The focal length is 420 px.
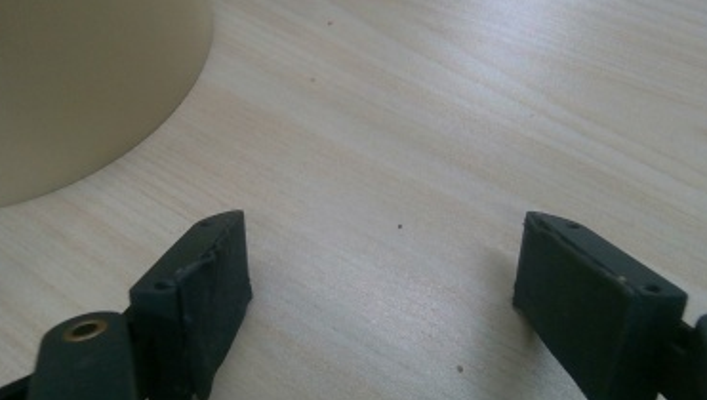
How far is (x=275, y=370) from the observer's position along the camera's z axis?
9.9cm

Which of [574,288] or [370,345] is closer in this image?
[574,288]

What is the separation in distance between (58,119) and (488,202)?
11.9 cm

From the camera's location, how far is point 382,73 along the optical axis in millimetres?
143

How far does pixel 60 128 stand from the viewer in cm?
10.7

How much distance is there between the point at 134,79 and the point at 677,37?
0.18 metres

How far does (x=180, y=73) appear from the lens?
13.2cm

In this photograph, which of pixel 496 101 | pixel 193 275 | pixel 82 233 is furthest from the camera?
pixel 496 101

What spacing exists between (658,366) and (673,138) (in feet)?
0.33

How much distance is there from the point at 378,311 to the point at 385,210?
0.095 feet

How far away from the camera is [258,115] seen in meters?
0.13

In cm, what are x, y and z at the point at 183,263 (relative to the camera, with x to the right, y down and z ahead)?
(-2.8, 1.0, 6.7)

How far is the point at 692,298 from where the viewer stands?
0.11 metres

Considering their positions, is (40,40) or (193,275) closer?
(193,275)

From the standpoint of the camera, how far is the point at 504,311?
106 mm

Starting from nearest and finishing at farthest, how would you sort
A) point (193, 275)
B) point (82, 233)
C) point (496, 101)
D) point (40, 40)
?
point (193, 275) < point (40, 40) < point (82, 233) < point (496, 101)

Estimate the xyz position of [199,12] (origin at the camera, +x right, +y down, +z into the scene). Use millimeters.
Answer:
(-52, -64, 140)

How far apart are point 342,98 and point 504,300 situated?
8.0cm

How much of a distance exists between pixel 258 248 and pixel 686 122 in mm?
141

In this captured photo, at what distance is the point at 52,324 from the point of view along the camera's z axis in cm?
10.3

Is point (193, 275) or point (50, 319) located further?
point (50, 319)

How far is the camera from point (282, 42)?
0.15 m

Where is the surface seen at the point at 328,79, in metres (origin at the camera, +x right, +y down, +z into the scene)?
(-0.009, -0.041, 0.142)
